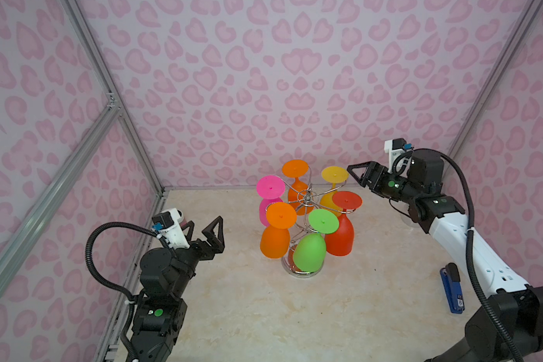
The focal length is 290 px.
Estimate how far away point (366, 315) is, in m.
0.89
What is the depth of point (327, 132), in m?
1.07
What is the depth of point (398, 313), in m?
0.89
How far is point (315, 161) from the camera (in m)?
1.16
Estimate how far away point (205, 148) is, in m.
1.11
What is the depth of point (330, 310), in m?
0.90
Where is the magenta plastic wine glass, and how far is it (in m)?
(270, 188), 0.767 m
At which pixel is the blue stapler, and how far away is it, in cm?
(449, 274), 92.6 cm
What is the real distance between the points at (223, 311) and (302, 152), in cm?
64.6
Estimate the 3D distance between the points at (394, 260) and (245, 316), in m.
0.53
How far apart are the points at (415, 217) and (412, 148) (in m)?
0.19
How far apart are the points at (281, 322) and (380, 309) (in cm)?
31.1
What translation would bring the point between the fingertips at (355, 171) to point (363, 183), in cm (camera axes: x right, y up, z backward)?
0.0, -4.1, 8.6
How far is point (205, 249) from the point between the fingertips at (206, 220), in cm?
10.4
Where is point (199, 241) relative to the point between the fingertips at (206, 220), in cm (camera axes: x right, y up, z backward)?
1.1, -4.2, 9.8
